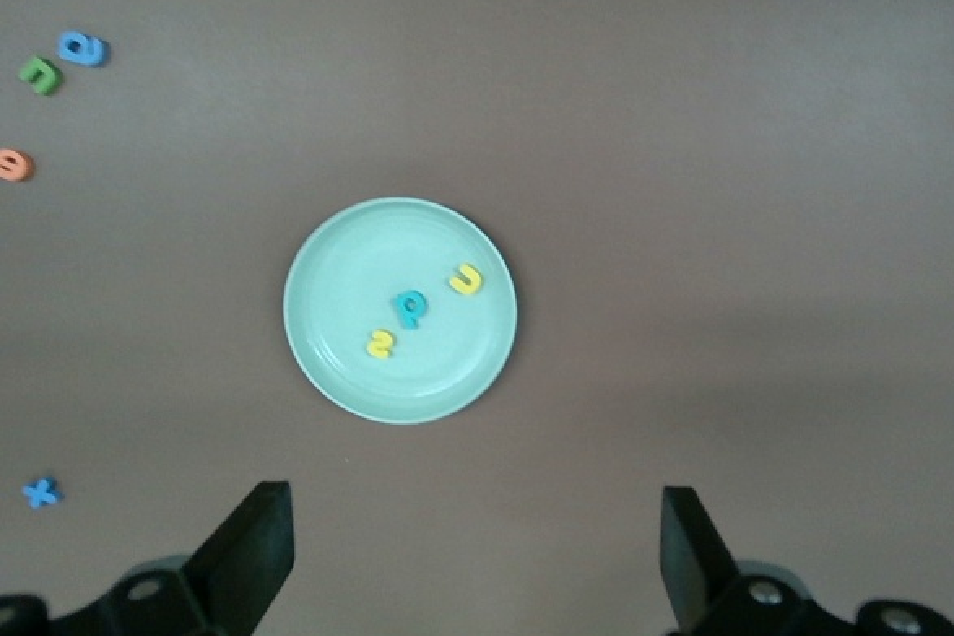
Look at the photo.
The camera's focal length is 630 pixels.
Query: The blue plate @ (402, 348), left of the hand or right of it?
Result: Left.
Query: if the hand moves 30 inches straight ahead, does it still fall short of the blue plate
Reply YES or NO.
Result: NO.
